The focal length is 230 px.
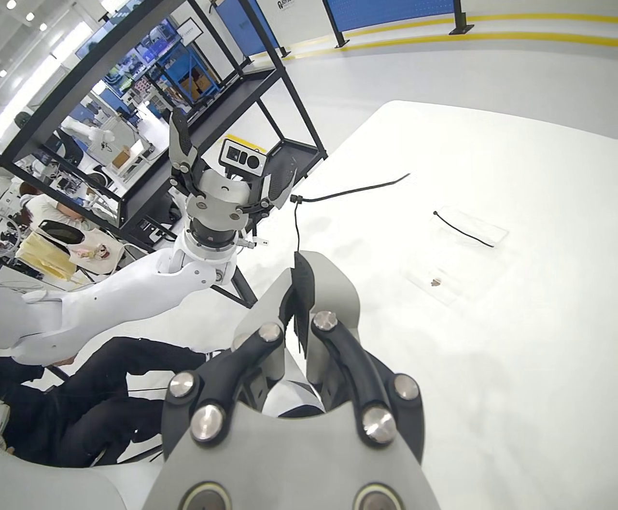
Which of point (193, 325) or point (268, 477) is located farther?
point (193, 325)

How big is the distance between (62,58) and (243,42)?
2691 millimetres

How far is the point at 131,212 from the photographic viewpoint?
0.77m

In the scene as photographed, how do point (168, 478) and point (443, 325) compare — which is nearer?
point (168, 478)

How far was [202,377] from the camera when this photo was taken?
7.1 centimetres

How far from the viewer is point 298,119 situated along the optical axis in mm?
2055

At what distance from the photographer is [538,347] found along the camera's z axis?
246 millimetres

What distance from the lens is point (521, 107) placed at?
1.09 m

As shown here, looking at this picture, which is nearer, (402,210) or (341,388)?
(341,388)

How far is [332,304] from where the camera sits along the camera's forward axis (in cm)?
9.2

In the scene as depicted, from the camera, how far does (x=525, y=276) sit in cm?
28.7

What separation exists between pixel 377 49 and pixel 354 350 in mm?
3001

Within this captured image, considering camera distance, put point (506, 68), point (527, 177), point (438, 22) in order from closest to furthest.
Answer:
1. point (527, 177)
2. point (506, 68)
3. point (438, 22)

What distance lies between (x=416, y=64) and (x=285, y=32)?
2.20 meters

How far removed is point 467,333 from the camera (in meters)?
0.29

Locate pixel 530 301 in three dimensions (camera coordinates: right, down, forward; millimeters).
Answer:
(288, 61, 271)

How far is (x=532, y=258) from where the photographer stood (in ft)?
0.95

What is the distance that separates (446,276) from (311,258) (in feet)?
1.00

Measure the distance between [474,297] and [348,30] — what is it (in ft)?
10.79

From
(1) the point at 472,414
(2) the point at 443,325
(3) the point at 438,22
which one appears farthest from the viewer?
(3) the point at 438,22

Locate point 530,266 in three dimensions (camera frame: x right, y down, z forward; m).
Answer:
(0.306, 0.019, 0.288)

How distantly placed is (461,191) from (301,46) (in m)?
3.80

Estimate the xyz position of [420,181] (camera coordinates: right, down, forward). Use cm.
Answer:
(23.1, -13.5, 43.7)
